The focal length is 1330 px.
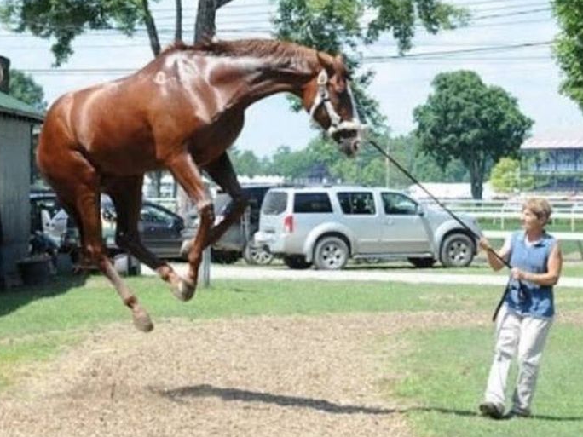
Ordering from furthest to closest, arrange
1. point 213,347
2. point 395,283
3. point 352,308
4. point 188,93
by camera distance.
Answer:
point 395,283 > point 352,308 > point 213,347 > point 188,93

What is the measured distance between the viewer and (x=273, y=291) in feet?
70.2

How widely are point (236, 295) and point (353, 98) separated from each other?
37.2ft

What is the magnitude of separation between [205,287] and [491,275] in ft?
24.3

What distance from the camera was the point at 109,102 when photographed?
9.59 m

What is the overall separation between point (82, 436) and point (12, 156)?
54.6 ft

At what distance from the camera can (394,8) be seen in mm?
32847

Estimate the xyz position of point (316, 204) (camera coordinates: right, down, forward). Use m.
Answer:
(0.55, -0.30, 29.28)

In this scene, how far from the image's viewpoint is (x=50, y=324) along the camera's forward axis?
16.2m

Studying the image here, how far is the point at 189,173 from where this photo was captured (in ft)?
30.5

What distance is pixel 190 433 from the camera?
909cm

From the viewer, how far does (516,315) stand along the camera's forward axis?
32.3 feet

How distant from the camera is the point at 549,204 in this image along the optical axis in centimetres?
972

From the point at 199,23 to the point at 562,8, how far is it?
789 centimetres

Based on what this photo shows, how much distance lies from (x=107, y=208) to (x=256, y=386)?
1353 cm

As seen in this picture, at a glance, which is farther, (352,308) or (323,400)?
(352,308)

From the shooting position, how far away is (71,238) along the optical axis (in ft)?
88.1

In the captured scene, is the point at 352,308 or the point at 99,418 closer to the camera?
the point at 99,418

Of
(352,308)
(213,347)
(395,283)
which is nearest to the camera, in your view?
(213,347)

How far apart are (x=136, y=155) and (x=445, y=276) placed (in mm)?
17048

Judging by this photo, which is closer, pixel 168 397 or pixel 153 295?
pixel 168 397

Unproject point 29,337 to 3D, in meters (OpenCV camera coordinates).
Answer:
(-2.91, 1.33, 14.77)

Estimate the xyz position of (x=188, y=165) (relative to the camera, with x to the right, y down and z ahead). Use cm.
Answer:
(-72, -37, 933)
